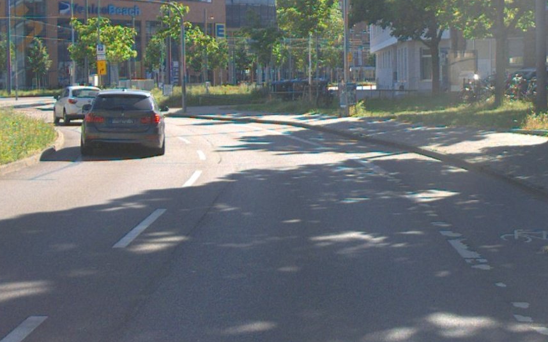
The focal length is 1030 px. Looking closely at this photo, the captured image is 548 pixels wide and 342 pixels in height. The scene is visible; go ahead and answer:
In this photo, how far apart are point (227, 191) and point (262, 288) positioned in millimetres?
6783

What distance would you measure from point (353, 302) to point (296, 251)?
235 centimetres

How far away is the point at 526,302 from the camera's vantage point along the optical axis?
720 cm

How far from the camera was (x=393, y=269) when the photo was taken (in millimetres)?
8629

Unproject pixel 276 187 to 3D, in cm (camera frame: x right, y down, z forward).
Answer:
(3, 23, 1514)

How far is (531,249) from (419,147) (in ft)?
47.7

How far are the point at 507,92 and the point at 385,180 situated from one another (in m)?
24.3

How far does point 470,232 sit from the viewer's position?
423 inches

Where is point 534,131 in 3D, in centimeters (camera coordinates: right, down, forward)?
(624, -89, 2444)

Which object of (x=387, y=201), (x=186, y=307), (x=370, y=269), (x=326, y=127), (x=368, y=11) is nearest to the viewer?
(x=186, y=307)

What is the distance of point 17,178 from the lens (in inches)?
658

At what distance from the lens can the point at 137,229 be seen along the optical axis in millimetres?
10838

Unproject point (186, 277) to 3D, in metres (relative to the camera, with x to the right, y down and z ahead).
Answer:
(-0.68, 0.79, 8.21)

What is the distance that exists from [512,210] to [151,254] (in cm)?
509

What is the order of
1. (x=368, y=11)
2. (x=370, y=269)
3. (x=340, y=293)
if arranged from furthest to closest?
1. (x=368, y=11)
2. (x=370, y=269)
3. (x=340, y=293)

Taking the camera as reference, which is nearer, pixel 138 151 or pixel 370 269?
pixel 370 269

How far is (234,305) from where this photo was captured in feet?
23.5

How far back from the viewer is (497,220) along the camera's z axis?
1150 centimetres

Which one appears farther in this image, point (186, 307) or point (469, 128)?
point (469, 128)

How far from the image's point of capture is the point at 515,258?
29.6 ft

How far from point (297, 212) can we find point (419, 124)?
20.0 metres

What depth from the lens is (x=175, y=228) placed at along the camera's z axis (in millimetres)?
10992

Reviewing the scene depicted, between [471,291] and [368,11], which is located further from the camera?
[368,11]
